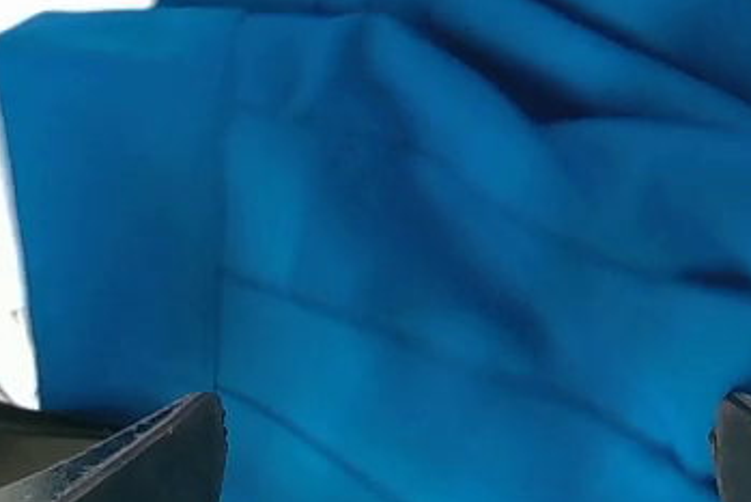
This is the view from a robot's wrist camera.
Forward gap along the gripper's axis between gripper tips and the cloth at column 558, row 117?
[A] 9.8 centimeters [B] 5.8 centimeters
B
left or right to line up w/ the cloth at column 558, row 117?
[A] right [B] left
A
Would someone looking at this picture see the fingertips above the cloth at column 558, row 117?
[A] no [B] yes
A
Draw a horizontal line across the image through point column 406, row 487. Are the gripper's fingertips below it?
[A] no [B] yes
A
